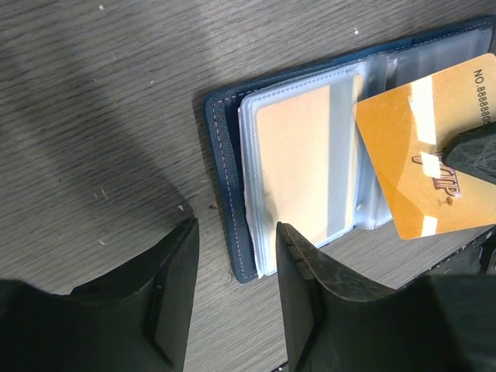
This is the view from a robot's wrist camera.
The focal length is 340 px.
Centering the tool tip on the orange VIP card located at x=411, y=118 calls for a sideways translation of 8 cm right.
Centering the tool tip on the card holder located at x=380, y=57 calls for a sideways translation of 6 cm right.
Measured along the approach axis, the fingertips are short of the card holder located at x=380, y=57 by 5 cm.
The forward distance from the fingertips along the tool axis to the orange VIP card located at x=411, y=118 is 3 cm.
